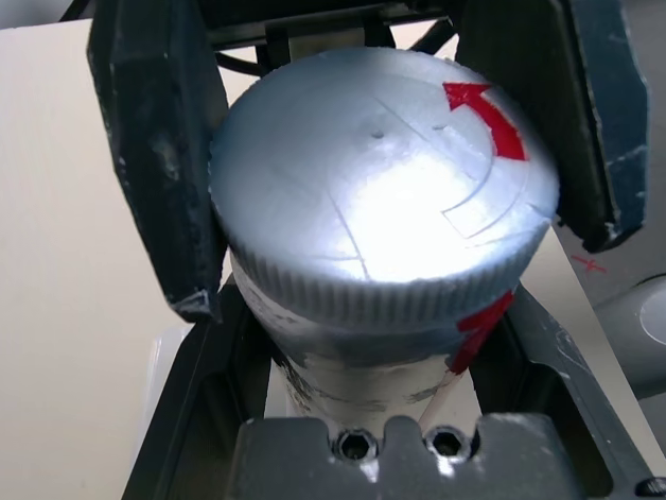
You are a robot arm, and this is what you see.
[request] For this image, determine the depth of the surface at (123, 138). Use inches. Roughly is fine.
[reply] 2 inches
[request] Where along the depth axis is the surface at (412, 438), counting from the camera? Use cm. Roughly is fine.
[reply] 7 centimeters
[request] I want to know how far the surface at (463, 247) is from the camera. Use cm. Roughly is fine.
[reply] 7 centimeters
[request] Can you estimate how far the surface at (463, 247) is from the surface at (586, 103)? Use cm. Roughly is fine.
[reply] 3 centimeters
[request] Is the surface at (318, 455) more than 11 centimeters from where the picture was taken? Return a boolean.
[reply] False
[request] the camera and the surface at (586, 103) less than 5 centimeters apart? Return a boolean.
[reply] False
